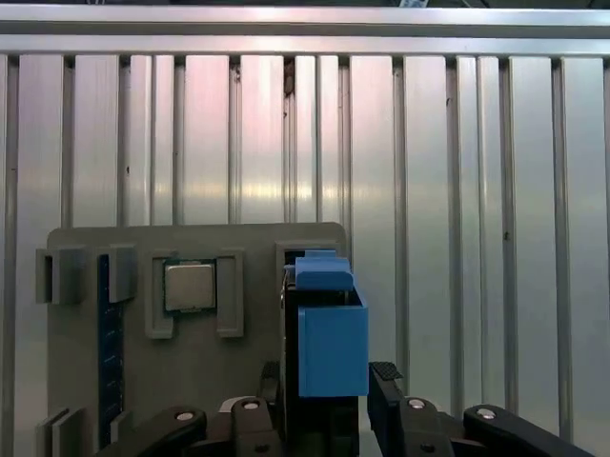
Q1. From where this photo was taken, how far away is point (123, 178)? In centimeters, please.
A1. 28cm

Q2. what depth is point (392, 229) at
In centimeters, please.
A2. 28cm

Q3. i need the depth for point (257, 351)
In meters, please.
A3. 0.27m

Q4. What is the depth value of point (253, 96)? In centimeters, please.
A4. 28cm

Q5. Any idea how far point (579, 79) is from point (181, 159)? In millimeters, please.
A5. 311mm

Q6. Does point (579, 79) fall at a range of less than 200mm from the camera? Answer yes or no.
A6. no

